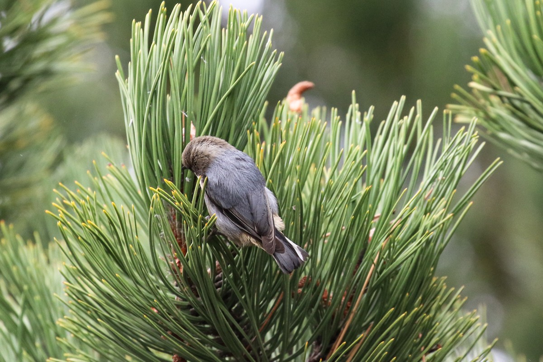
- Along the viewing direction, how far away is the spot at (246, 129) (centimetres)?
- The spot at (246, 129) sits about 45 centimetres away.
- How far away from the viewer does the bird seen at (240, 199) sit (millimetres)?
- That's 462 millimetres.
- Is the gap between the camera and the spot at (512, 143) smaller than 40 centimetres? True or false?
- False.
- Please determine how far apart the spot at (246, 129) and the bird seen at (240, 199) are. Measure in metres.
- It's about 0.04 metres.
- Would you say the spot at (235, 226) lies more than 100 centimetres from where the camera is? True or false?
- False.
